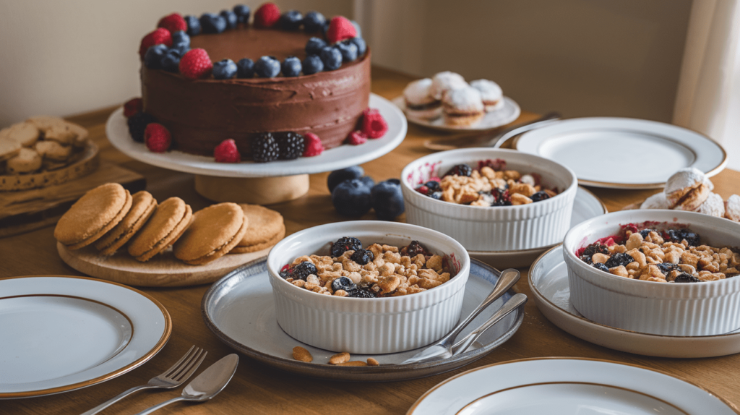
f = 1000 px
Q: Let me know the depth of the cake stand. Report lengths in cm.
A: 85.1
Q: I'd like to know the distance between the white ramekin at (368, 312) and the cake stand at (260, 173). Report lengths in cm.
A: 24.2
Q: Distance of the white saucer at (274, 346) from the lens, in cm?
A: 67.8
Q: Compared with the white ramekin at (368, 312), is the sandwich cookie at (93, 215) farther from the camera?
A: Yes
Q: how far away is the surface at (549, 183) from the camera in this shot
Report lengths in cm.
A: 83.7
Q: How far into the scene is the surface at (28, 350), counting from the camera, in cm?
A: 66.6
